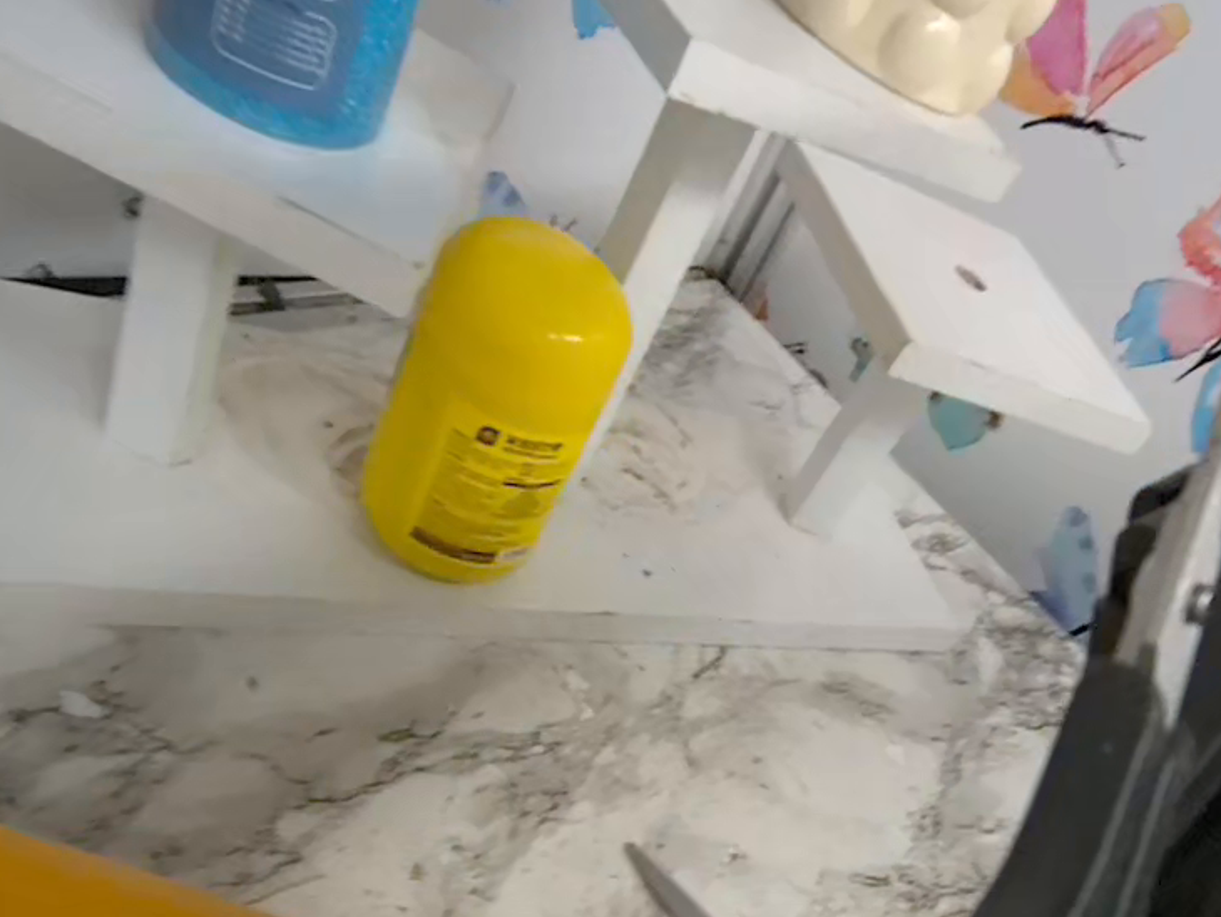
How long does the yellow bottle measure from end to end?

12.9 cm

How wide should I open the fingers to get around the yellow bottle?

6.9 cm

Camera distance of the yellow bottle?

37.6 cm

